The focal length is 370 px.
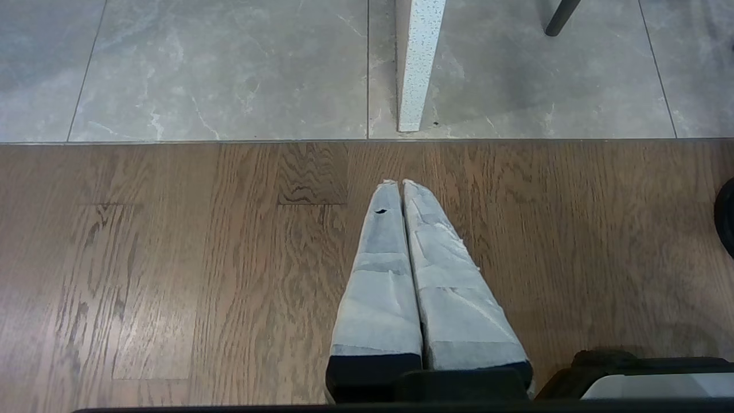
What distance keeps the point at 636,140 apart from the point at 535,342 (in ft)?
1.50

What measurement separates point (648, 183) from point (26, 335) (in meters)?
1.17

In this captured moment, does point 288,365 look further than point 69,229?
No

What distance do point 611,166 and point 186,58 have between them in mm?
916

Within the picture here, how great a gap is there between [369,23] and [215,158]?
452mm

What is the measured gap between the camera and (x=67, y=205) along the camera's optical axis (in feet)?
2.36

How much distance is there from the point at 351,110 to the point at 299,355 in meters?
0.48

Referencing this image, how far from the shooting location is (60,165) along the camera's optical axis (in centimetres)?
74.3

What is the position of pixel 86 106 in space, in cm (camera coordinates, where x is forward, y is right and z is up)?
(78.3, -59.3, 22.9)

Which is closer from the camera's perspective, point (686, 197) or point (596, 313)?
point (596, 313)

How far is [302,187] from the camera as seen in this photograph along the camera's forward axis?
0.72 meters

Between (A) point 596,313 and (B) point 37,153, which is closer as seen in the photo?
(A) point 596,313

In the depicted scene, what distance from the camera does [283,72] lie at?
2.638ft

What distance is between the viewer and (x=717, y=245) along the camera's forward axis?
2.227 feet

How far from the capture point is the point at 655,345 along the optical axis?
2.070ft

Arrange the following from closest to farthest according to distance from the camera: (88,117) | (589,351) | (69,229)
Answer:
(589,351) < (69,229) < (88,117)

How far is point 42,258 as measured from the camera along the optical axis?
689 mm

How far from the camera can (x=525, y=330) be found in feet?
2.10

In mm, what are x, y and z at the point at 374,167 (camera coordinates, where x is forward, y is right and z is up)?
(734, 13, 92)

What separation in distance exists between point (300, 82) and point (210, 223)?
34.7 centimetres

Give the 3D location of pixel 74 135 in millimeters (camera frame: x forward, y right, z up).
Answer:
(763, -602, 164)

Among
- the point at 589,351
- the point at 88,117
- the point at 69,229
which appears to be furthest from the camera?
the point at 88,117

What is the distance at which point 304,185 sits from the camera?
72.4cm
